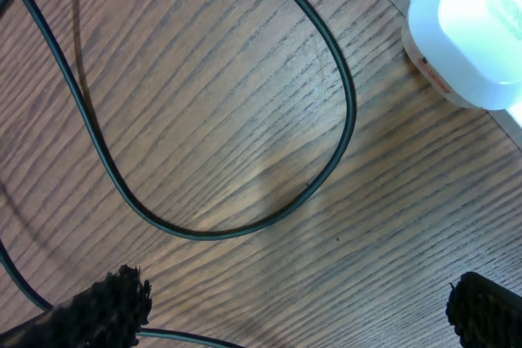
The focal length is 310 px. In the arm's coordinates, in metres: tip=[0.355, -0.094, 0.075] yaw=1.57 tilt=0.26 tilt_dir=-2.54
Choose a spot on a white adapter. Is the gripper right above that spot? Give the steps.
White adapter: pixel (514, 56)
Where the gripper would land: (329, 203)
Gap right in the picture ≈ 0.060 m
Gap up in the picture ≈ 0.068 m
Picture right, in the arm's axes = (cos(yaw), sin(yaw)) = (cos(1.57), sin(1.57)) = (0.001, 1.000)
Picture up, in the arm's axes = (-sin(yaw), cos(yaw)) = (-1.000, 0.001)
Move = gap right · picture right + gap up · picture up = 0.060 · (0.001, 1.000) + 0.068 · (-1.000, 0.001) = (-0.068, 0.060) m
Target = tip + move = (0.355, -0.094) + (-0.068, 0.060) = (0.287, -0.034) m
Distance to move = √((-0.068)² + 0.060²) = 0.091 m
Lined up (within 0.02 m)? 0.091 ≥ 0.02, so no
